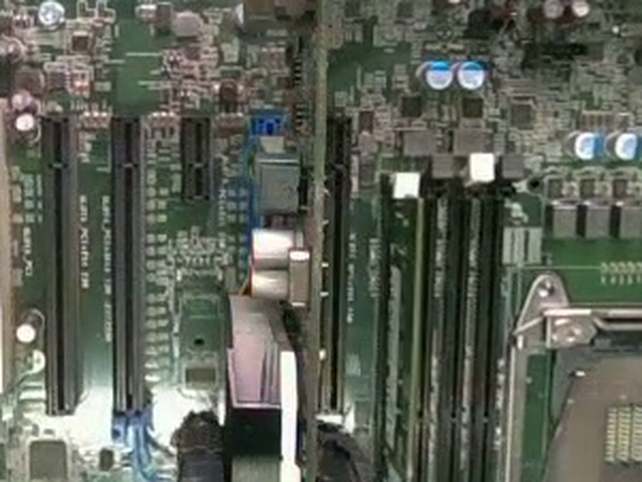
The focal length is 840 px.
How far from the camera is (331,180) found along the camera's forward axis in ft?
0.822

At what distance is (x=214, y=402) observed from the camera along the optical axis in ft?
0.857

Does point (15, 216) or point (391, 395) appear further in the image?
point (391, 395)

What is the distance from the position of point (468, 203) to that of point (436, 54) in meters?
0.046

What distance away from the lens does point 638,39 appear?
0.862ft

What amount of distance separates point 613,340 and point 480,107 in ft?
0.277

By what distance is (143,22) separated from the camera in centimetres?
24.1

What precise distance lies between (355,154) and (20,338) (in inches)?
4.47

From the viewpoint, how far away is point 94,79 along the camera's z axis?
0.793ft

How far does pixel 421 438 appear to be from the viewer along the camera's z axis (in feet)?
0.890

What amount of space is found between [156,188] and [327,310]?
6.4 cm

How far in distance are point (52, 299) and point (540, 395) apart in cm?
15.5

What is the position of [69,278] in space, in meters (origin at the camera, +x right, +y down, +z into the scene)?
(-0.075, 0.011, 0.245)

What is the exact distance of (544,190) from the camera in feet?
0.873

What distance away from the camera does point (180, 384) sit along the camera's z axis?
25.9 cm

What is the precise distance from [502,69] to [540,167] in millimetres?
32

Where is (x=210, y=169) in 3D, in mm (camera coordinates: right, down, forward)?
(-33, -21, 245)

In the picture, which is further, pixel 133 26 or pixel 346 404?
pixel 346 404

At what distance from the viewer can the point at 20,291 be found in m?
0.247

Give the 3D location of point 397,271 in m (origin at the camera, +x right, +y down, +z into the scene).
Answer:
(0.023, 0.009, 0.261)
